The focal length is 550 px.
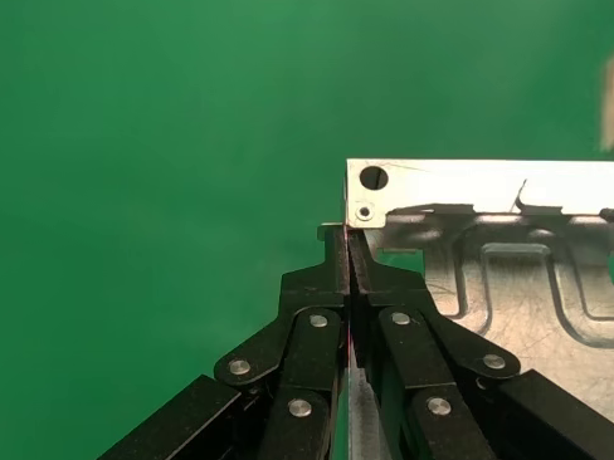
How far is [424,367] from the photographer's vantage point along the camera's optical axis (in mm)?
99

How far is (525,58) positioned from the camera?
353mm

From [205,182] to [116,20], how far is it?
0.101 meters

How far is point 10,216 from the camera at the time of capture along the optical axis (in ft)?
0.866

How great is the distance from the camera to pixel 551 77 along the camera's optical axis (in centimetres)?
35.5

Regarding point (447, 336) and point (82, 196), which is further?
point (82, 196)

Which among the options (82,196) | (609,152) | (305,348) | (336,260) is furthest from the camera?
(609,152)

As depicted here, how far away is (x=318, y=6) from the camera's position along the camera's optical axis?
1.075 ft

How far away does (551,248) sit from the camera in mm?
172

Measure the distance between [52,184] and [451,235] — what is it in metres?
0.199

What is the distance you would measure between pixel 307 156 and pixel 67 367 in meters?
0.161

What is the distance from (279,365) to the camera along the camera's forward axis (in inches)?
4.14

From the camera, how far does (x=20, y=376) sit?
0.251 m

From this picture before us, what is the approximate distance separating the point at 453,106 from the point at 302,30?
0.331ft

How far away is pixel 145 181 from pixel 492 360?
0.221m

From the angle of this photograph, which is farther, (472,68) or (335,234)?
(472,68)

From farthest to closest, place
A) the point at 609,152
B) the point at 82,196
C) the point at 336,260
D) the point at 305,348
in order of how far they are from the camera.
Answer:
1. the point at 609,152
2. the point at 82,196
3. the point at 336,260
4. the point at 305,348

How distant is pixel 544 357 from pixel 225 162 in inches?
7.54

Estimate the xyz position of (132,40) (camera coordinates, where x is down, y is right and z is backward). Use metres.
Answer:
(-0.101, -0.093, -0.297)

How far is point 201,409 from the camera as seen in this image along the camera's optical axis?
0.302ft

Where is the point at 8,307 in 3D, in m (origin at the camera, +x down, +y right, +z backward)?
(0.036, -0.139, -0.255)

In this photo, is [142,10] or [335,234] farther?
[142,10]

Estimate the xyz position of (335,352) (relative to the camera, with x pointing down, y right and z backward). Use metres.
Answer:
(0.024, 0.006, -0.107)
